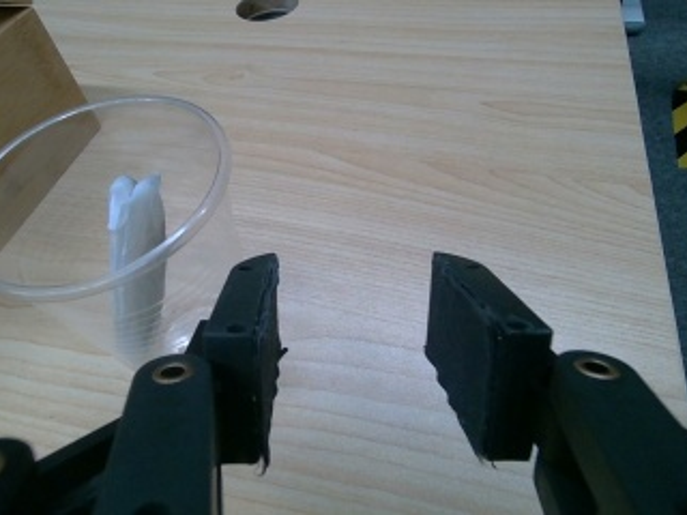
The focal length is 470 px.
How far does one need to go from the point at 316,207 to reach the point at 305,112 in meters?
0.08

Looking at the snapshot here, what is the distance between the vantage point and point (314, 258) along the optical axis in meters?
0.21

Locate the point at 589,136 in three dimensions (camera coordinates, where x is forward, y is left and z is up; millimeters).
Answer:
(251, -128, 63)

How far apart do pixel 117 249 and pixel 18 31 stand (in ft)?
0.54

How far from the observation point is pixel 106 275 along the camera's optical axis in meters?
0.12

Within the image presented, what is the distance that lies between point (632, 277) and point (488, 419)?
0.511 feet

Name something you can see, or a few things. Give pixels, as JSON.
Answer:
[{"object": "white sachet", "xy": [134, 258]}]

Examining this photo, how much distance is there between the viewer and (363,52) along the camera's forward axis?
1.020 ft

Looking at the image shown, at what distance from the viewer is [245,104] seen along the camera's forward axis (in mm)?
286

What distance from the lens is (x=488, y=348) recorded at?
0.250ft

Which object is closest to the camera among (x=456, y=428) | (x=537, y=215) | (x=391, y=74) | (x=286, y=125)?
(x=456, y=428)

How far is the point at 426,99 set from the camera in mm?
277

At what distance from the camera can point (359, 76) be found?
296 mm

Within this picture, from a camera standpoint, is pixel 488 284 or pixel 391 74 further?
pixel 391 74

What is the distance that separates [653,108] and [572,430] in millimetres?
1452

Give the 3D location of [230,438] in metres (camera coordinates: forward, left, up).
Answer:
(0.075, 0.019, -0.030)

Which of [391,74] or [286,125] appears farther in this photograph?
[391,74]

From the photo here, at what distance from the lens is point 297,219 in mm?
228
